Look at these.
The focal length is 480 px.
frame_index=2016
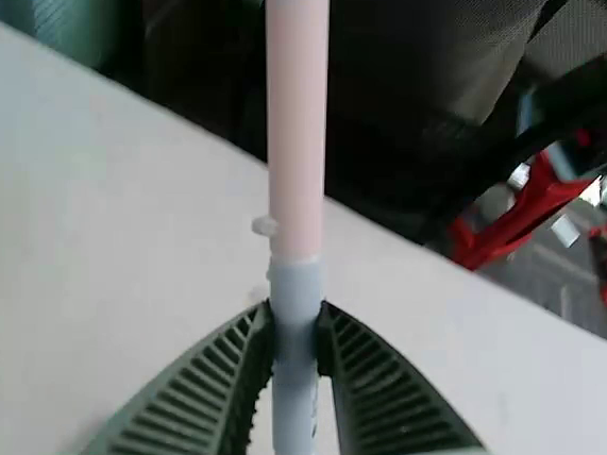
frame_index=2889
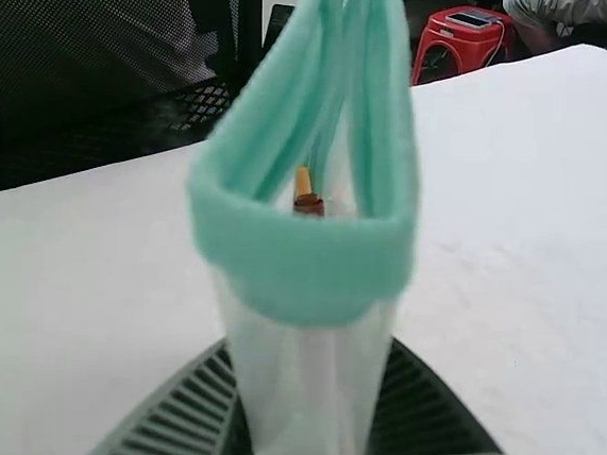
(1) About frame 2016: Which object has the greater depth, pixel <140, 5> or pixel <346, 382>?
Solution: pixel <140, 5>
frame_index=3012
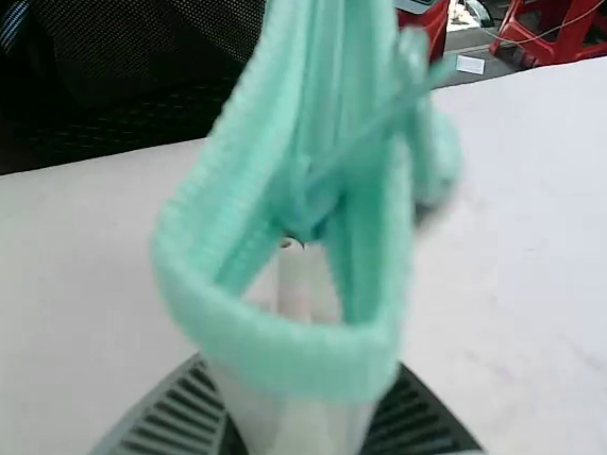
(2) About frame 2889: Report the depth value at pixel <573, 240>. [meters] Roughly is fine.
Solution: 0.36
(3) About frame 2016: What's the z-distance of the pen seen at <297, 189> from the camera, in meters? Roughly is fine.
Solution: 0.12
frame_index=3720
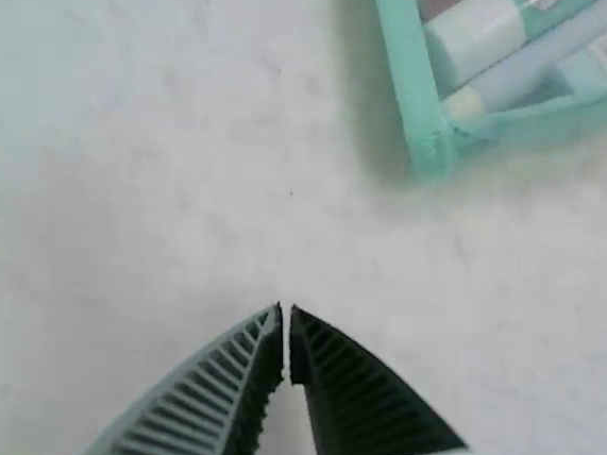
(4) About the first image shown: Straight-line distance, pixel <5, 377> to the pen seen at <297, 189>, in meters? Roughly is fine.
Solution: 0.28
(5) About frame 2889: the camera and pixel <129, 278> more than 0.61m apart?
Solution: nope
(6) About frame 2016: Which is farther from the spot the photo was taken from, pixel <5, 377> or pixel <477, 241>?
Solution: pixel <477, 241>
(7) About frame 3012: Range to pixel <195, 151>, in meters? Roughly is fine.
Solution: 0.33
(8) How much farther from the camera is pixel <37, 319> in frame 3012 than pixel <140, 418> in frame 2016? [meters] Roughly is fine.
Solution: 0.17
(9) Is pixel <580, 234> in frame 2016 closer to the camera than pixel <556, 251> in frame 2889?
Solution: nope
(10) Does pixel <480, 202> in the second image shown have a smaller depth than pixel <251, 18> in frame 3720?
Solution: nope
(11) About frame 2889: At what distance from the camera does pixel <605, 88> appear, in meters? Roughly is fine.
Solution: 0.55
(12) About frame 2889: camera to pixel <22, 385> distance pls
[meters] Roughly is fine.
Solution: 0.28
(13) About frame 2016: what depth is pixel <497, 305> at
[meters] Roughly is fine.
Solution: 0.50
